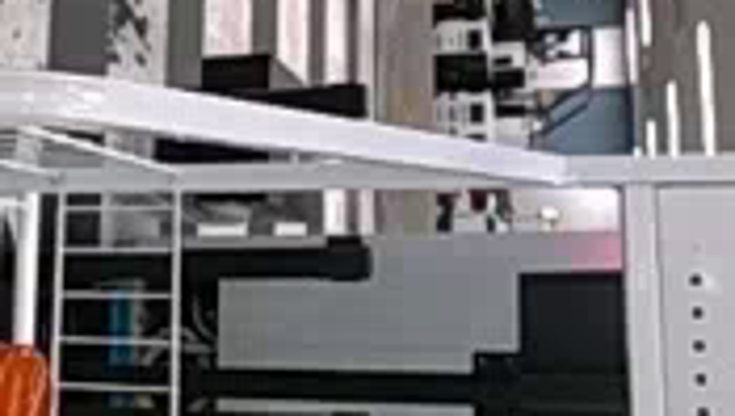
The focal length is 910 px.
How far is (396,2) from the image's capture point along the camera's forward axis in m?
6.939

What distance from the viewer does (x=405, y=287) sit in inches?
81.49

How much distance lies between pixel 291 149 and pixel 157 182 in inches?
8.08

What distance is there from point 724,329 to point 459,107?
321.97 inches

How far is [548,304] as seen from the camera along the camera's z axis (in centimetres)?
148.8

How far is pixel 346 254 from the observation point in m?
1.707

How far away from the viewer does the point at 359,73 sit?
6.025 m

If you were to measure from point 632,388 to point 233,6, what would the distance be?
10.971 ft

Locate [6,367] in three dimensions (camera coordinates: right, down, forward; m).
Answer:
(-0.120, 0.053, 0.295)

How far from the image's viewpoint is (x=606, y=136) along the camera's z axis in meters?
8.448

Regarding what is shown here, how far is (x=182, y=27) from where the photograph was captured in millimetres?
3097

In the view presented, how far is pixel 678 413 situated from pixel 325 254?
1.258 meters

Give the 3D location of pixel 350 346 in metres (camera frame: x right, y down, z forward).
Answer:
(-0.043, 0.310, 2.079)

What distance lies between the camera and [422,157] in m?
0.401

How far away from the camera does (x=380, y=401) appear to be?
4.656 ft

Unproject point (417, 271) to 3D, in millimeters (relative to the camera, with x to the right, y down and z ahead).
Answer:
(107, 138, 2068)

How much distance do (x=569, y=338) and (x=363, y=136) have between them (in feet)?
3.754

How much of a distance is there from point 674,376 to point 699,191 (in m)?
0.093
